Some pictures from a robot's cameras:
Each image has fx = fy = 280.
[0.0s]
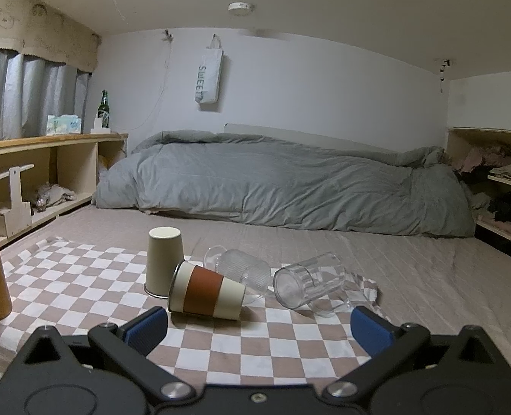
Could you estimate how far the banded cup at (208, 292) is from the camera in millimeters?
383 mm

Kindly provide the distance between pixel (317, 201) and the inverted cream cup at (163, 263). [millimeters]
889 mm

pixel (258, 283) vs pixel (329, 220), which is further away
Pixel (329, 220)

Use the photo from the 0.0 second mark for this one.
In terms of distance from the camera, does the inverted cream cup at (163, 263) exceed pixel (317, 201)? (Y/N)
N

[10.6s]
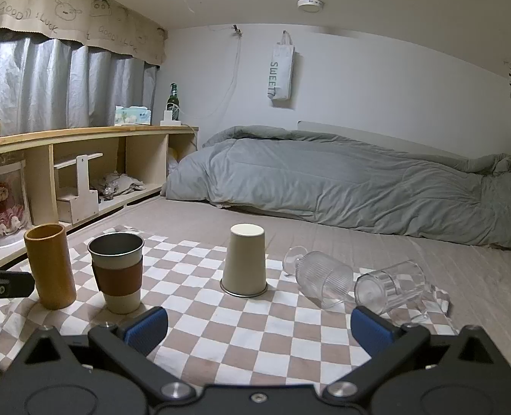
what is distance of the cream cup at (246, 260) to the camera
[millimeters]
445 mm

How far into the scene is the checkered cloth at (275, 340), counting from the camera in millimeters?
350 mm

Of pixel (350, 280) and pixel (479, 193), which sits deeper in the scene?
Pixel (479, 193)

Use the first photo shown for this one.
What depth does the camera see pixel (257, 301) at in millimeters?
465 mm

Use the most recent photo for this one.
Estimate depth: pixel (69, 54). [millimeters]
876 mm

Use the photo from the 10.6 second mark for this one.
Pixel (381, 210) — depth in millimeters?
1101 mm

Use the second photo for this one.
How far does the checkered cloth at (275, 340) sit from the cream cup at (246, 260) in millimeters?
139 mm

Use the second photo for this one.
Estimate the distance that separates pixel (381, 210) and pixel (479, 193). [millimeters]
648 mm

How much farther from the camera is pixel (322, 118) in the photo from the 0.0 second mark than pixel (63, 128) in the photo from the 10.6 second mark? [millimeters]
545 mm

